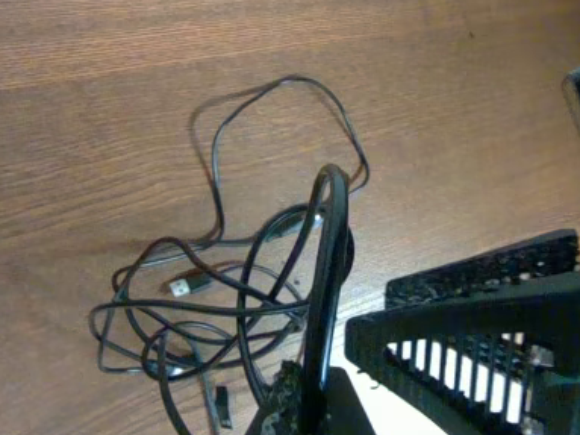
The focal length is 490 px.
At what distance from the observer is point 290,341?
42.6 cm

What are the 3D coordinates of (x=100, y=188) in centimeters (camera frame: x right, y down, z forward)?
(-13.9, -2.1, 37.1)

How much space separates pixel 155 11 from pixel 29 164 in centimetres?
15.4

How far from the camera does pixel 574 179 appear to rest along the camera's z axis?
0.620 m

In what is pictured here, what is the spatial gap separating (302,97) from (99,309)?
24.6 cm

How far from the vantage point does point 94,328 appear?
14.26 inches

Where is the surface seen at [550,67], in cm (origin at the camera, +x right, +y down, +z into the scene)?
(33.8, -19.5, 61.4)

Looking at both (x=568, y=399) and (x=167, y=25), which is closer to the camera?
(x=568, y=399)

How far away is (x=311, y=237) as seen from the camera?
44.2cm

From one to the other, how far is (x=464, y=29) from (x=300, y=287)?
0.355 metres

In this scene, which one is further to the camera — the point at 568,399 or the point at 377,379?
the point at 377,379

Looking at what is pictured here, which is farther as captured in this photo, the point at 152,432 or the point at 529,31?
the point at 529,31

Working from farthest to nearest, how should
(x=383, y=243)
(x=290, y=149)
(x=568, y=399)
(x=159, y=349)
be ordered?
1. (x=383, y=243)
2. (x=290, y=149)
3. (x=159, y=349)
4. (x=568, y=399)

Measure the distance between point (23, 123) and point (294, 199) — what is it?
21.4 centimetres

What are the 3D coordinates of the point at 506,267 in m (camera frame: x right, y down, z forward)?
(0.084, 0.019, 0.186)

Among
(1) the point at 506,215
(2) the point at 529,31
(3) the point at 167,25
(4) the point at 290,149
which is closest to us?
(3) the point at 167,25

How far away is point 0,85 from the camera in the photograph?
34.9 cm

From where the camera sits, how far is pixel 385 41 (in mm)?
498

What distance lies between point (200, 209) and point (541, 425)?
314 millimetres

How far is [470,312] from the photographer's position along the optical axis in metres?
0.138

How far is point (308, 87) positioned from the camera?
17.87 inches

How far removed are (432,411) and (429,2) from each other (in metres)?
0.495

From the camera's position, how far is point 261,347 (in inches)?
16.29
